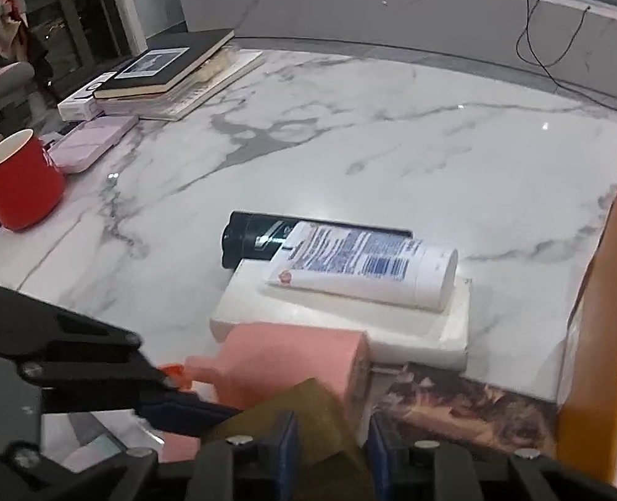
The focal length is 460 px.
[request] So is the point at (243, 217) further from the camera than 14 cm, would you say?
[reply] yes
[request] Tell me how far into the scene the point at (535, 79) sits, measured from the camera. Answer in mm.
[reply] 1423 mm.
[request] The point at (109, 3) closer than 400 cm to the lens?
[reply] yes
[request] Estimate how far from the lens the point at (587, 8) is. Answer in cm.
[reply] Close to 119.6 cm.
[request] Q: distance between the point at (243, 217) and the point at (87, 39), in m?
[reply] It comes to 2.618 m.
